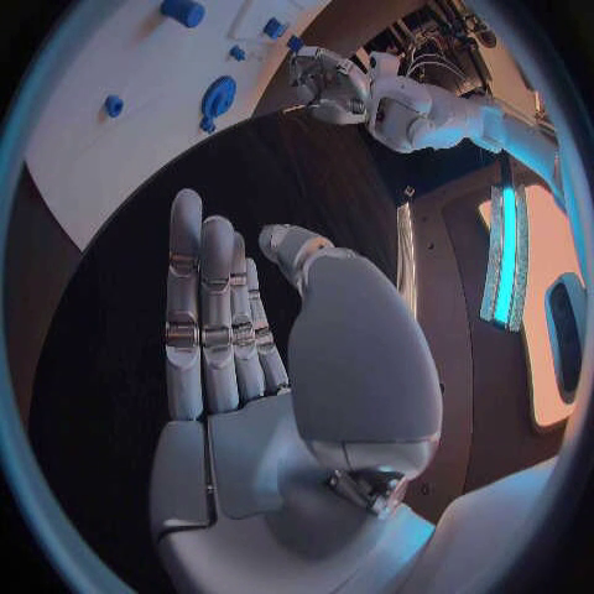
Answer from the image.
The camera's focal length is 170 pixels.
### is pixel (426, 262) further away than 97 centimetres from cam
Yes

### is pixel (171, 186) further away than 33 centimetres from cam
No

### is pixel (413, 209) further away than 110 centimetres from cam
Yes

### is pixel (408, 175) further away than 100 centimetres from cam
Yes

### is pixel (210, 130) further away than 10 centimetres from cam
Yes

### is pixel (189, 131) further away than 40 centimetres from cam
No

